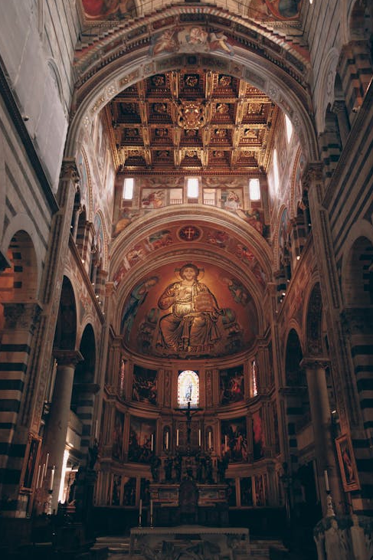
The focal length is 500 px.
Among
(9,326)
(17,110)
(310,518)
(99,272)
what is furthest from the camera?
(99,272)

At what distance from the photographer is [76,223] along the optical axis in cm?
1808

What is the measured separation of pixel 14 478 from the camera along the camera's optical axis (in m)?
11.7

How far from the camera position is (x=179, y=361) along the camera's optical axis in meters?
30.5

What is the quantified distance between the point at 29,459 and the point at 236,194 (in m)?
18.6

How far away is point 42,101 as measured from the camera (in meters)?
14.3

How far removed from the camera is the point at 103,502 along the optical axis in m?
22.5

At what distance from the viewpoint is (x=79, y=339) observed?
18.2m

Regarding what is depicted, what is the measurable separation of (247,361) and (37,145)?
742 inches

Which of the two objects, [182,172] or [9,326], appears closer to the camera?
[9,326]

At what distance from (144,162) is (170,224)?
12.3ft

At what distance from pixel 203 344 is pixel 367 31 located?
2096cm

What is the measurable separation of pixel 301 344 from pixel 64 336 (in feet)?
28.2

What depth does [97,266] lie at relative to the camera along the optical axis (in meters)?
23.2

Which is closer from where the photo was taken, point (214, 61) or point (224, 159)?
point (214, 61)

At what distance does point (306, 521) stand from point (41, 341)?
9.91m

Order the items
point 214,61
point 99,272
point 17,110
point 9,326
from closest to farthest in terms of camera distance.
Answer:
point 17,110, point 9,326, point 214,61, point 99,272

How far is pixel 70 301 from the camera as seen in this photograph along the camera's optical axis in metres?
17.6

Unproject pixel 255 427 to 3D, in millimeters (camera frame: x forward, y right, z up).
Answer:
(26679, 3710, -7954)

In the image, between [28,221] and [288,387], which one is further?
[288,387]

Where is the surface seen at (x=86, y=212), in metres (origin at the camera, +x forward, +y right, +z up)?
(20.05, -4.06, 2.73)

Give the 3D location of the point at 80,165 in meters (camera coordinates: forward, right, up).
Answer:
(19.06, -4.07, 4.42)

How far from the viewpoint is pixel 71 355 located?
17.2 m
